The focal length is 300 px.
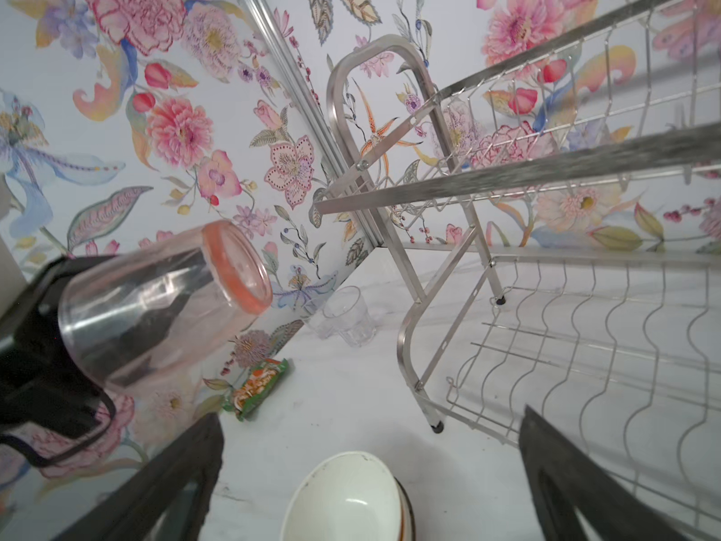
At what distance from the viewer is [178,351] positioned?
0.160 m

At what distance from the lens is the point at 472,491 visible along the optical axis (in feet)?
1.124

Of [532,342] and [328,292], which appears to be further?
[328,292]

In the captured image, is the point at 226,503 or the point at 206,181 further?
the point at 206,181

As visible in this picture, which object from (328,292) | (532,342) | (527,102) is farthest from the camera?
(328,292)

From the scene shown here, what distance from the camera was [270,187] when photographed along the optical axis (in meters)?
0.747

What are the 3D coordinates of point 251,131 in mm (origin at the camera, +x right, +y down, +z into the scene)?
(-256, -307, 706)

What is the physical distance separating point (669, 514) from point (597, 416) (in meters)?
0.086

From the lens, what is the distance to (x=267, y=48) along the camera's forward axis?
0.707m

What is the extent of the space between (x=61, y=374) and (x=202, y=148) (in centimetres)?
59.3

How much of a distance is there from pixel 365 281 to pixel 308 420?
1.145ft

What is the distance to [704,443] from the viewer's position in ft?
0.918

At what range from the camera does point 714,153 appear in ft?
0.293

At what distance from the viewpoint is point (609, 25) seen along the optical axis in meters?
0.248

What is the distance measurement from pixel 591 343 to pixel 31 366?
0.522 m

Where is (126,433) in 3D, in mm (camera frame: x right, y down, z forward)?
(-457, 297, 618)

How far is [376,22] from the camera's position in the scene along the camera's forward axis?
54.4 centimetres
